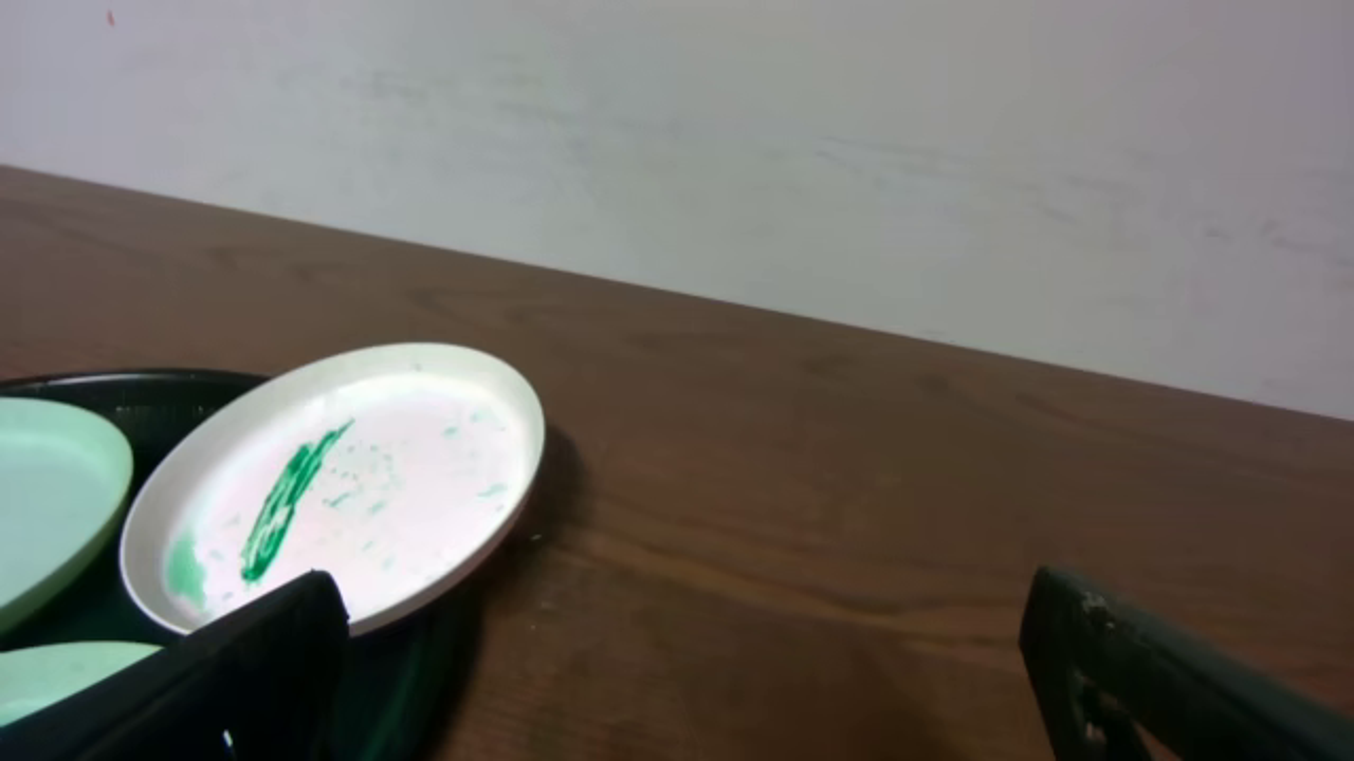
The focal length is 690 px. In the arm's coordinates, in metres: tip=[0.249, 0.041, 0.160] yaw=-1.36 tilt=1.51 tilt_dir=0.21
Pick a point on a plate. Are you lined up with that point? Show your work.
Plate: pixel (354, 474)
Where the gripper would land if lowered straight down: below the picture
Gap right in the picture ≈ -0.145 m
Gap up in the picture ≈ 0.203 m
Picture right, in the arm's axes = (cos(yaw), sin(yaw)) = (cos(-1.36), sin(-1.36)) = (0.209, -0.978)
Picture up, in the arm's axes = (-sin(yaw), cos(yaw)) = (0.978, 0.209)
Move = gap right × picture right + gap up × picture up = -0.145 × (0.209, -0.978) + 0.203 × (0.978, 0.209) = (0.168, 0.184) m
Goal = tip + move = (0.249, 0.041) + (0.168, 0.184) = (0.417, 0.225) m
Distance to move = √(0.168² + 0.184²) = 0.249 m
Lined up (within 0.02 m)? 0.249 ≥ 0.02, so no
